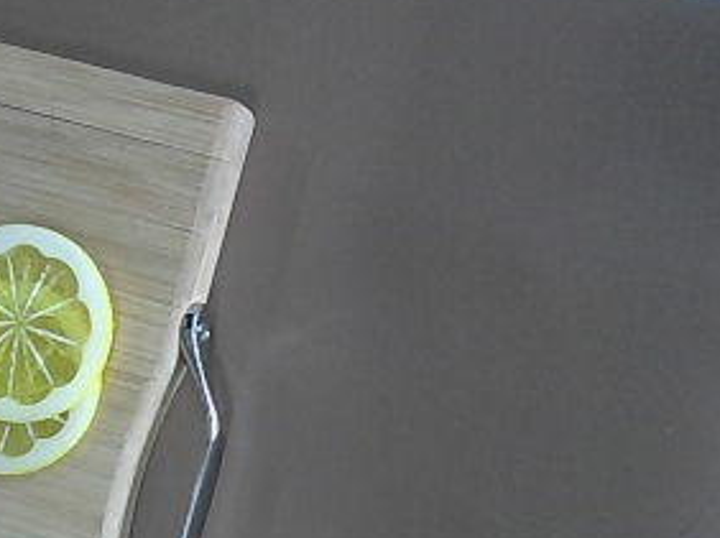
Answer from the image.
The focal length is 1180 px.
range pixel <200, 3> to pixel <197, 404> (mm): 123
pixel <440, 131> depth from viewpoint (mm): 350
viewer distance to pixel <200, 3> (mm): 370
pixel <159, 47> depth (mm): 372
